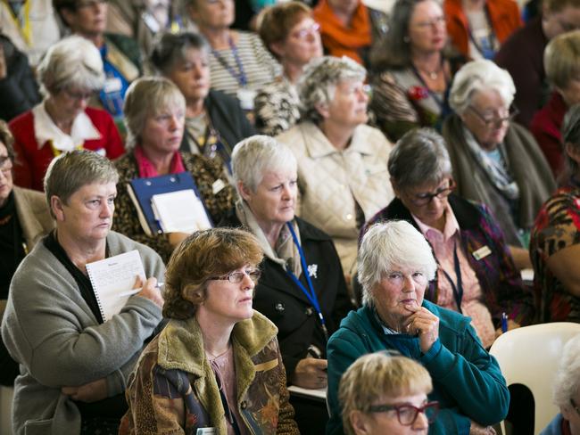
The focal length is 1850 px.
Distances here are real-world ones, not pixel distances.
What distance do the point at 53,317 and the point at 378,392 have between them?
1801 mm

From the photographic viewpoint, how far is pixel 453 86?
9.35 m

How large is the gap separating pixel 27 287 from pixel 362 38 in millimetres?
6247

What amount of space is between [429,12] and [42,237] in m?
4.77

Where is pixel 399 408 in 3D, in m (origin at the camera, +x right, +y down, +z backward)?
(0.26, 0.46, -4.41)

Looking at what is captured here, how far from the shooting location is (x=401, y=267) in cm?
542

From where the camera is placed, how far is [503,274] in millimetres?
7320

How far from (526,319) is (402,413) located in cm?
290

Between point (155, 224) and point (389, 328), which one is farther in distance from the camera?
point (155, 224)

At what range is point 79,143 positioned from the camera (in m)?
8.88

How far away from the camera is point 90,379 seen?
19.7ft

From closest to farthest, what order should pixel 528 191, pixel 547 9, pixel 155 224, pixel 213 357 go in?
pixel 213 357 < pixel 155 224 < pixel 528 191 < pixel 547 9

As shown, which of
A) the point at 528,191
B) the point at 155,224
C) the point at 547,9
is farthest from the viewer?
the point at 547,9

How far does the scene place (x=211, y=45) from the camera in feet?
36.6

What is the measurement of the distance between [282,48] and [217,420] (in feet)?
18.8

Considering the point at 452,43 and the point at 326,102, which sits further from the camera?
the point at 452,43

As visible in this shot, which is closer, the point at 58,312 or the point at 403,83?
the point at 58,312

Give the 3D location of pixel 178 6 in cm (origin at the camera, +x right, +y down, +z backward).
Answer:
(-72, -135, -1187)

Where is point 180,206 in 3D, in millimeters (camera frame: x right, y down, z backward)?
(-464, -47, -7863)

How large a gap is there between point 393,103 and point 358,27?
1618 millimetres

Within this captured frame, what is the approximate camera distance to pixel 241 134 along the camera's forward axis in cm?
952

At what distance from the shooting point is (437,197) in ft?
22.9

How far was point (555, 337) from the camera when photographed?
606 cm
